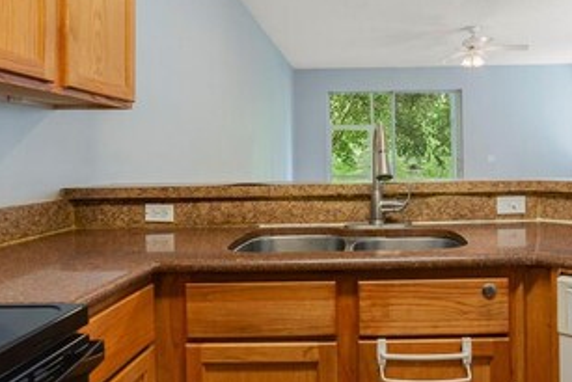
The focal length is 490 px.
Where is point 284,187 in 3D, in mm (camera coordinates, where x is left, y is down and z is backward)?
(-11, -18, -1915)

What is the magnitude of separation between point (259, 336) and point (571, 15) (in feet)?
15.2

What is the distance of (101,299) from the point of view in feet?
3.59

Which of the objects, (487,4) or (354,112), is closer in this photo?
(487,4)

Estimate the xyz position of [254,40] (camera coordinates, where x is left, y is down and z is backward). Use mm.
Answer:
(262, -1456, -4733)

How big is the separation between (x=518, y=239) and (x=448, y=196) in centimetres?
42

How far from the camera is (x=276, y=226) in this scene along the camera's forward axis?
75.2 inches

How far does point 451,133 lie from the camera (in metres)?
7.33

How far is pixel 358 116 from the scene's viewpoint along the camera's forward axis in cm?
761

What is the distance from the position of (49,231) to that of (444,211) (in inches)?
55.6

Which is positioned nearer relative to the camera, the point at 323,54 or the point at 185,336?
the point at 185,336

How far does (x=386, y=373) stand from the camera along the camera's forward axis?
50.8 inches

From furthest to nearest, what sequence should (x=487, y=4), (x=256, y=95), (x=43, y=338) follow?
(x=256, y=95)
(x=487, y=4)
(x=43, y=338)

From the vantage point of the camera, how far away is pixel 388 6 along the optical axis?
420 cm

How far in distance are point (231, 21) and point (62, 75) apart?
9.02 ft

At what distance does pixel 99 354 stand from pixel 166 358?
42 centimetres

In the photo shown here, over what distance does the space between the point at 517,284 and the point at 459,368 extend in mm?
270

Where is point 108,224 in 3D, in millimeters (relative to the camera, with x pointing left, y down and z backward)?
(639, 119, -2001)

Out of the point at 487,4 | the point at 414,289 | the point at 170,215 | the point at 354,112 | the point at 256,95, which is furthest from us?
the point at 354,112

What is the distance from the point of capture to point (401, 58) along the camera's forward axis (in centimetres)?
647

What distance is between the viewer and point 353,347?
131 centimetres

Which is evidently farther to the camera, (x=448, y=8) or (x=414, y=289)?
(x=448, y=8)

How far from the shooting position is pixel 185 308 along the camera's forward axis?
1.37 m
